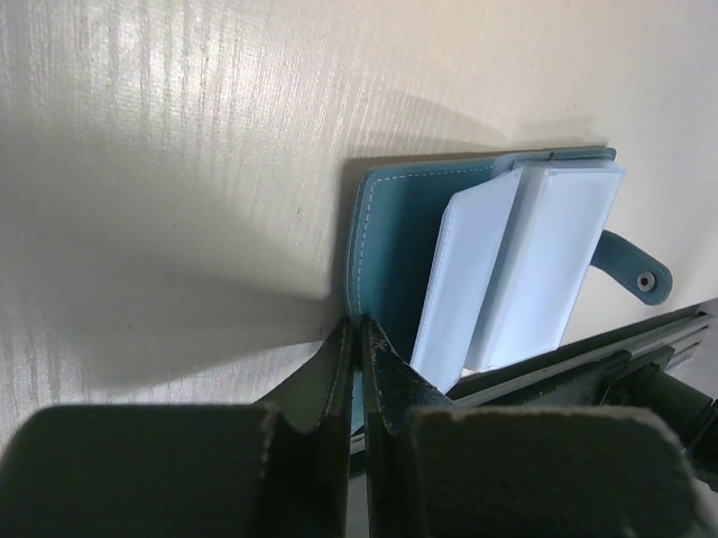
> Depth-wise, the surface at x=334, y=222 or the surface at x=219, y=63: which comes first?
the surface at x=219, y=63
> Find the distance between the surface at x=7, y=90 and the surface at x=219, y=63.
roughly 3.7cm
> What's the 3D distance the surface at x=307, y=139 to the surface at x=263, y=296?
roughly 4.5cm
> Estimate the distance between the camera and the surface at x=7, y=90.
roughly 7.3cm
> Where along the depth axis is the surface at x=198, y=331, counting from the camera?
roughly 11.7cm
> How much is the distance from the surface at x=198, y=331 to the surface at x=334, y=222?
roughly 4.8cm
> please estimate depth for the surface at x=302, y=265
roughly 12.9cm
> What's the camera depth reading for the surface at x=263, y=296?
roughly 12.5cm
